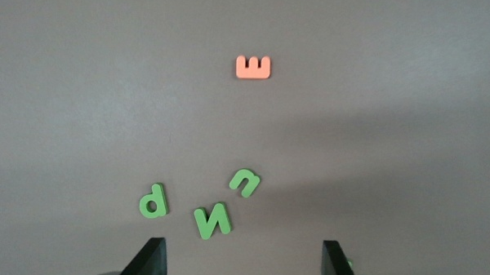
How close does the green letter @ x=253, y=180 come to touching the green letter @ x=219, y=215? 0.6 in.
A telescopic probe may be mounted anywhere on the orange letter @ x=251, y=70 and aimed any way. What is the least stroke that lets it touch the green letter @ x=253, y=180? 3.4 in.
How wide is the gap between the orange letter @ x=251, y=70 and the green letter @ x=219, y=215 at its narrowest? 4.8 in.
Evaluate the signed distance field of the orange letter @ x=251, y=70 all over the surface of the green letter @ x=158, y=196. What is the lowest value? 5.0 in.
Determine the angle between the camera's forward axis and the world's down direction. 4 degrees.
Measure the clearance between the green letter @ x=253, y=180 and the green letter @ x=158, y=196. 2.5 in.
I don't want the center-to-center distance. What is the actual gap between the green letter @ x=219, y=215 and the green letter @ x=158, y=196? 1.0 in.
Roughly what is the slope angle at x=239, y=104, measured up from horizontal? 0 degrees.
